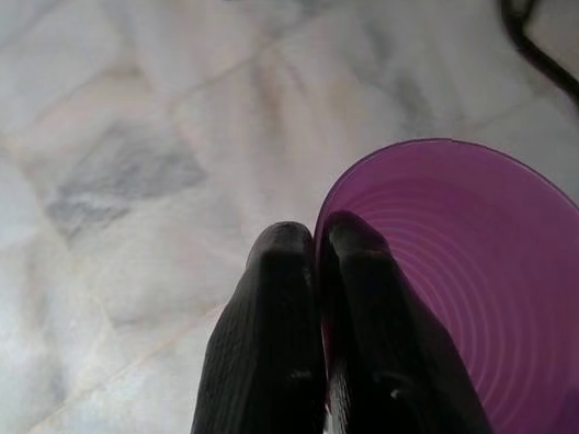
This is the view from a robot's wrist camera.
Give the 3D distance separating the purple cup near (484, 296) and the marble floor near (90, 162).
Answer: I'd say 74.4 cm.
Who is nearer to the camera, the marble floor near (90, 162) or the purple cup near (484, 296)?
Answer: The purple cup is closer.
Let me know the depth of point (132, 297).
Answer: Estimated at 70.6 cm.
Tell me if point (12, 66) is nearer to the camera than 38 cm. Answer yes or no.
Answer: No
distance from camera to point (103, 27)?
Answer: 79.7 cm, roughly.
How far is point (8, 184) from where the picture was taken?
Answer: Close to 75.8 cm.
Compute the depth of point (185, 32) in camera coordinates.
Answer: Looks like 79.2 cm.
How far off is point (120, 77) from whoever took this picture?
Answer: About 78.2 cm from the camera.
